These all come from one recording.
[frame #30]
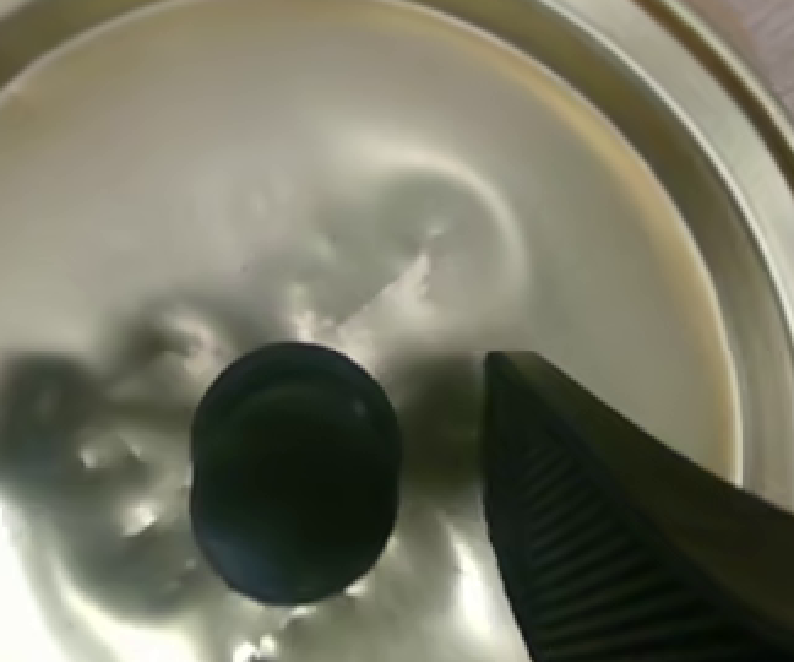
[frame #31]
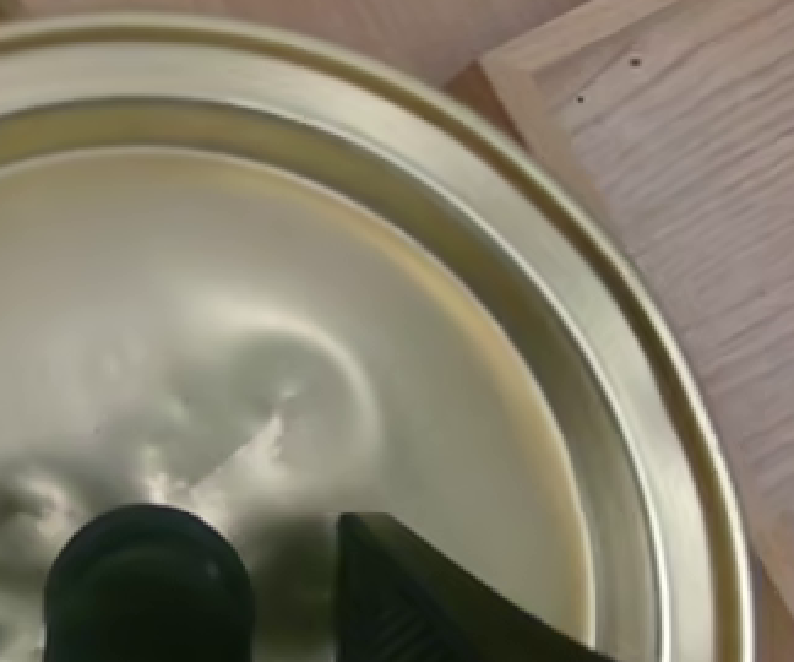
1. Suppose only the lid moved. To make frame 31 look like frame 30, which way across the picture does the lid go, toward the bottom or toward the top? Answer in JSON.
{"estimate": "toward the top"}
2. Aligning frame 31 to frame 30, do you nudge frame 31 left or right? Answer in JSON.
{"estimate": "right"}
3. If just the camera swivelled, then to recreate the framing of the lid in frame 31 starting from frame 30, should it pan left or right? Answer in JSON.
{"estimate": "right"}
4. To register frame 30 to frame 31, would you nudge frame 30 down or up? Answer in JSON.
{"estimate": "down"}
